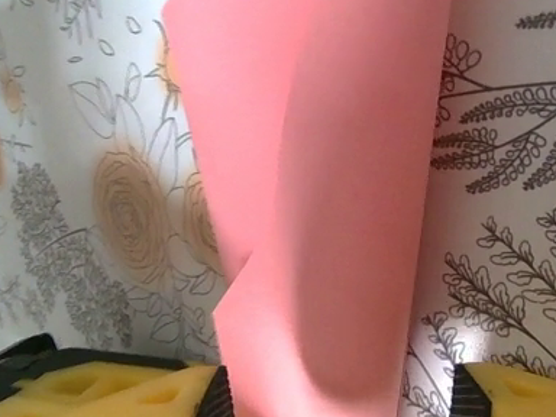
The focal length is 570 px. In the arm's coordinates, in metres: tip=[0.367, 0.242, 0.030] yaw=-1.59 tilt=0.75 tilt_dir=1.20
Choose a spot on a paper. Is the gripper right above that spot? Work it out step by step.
Paper: at (317, 67)
Where the gripper would land: (371, 370)
Gap right in the image ≈ -0.010 m
Gap up in the image ≈ 0.053 m
Image right, in the arm's axes = (cos(yaw), sin(yaw)) = (cos(-1.59), sin(-1.59)) = (-0.019, -1.000)
Image up, in the arm's axes = (-sin(yaw), cos(yaw)) = (1.000, -0.019)
Move = gap right * image right + gap up * image up = -0.010 * (-0.019, -1.000) + 0.053 * (1.000, -0.019) = (0.053, 0.009) m
Goal = tip + move = (0.367, 0.242) + (0.053, 0.009) = (0.420, 0.251) m
Distance to move = sqrt(0.053^2 + 0.009^2) = 0.054 m
Lined up (within 0.02 m)? 0.054 >= 0.02, so no
